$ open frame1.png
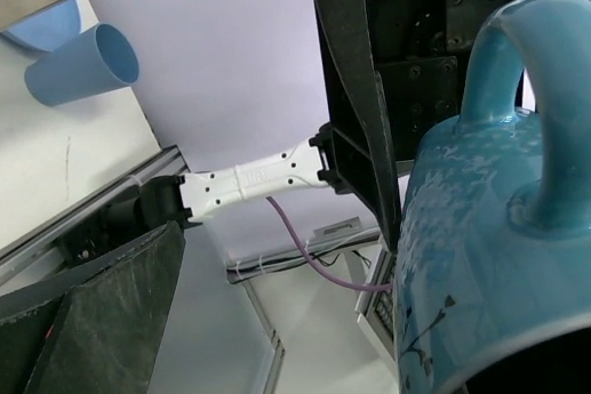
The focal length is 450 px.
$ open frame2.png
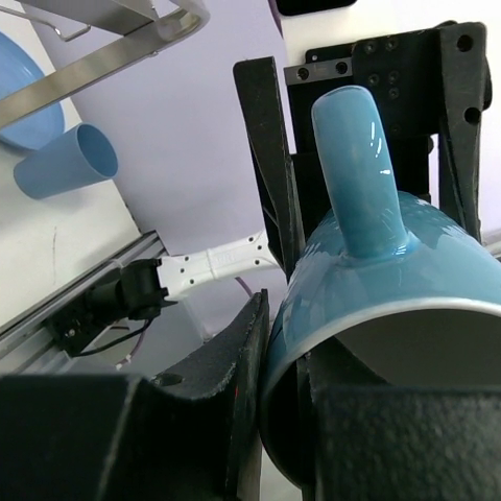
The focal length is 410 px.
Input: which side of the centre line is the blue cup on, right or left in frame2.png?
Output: left
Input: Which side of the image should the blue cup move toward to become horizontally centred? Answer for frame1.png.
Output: right
